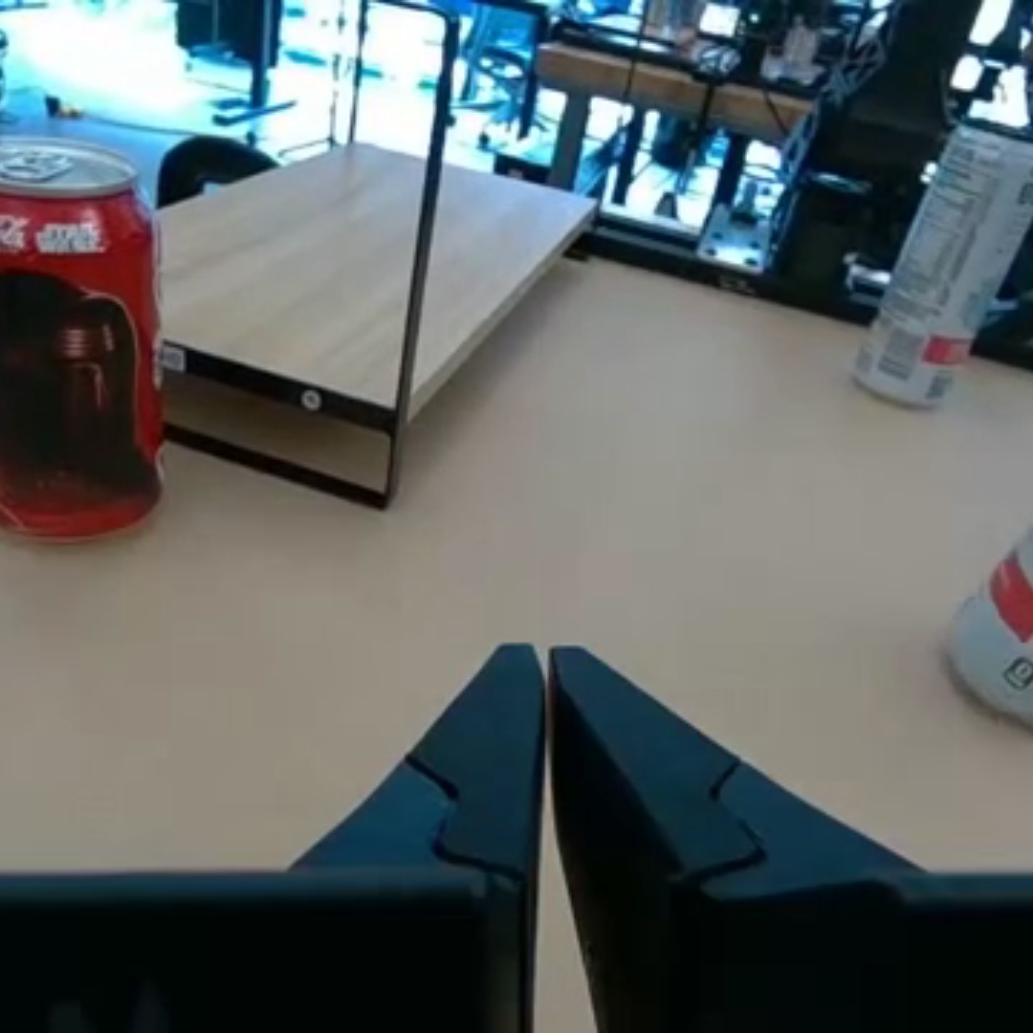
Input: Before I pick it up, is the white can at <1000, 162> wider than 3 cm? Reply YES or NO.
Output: YES
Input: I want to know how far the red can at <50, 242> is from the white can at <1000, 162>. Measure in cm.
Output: 47.1
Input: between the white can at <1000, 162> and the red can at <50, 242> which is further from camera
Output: white can
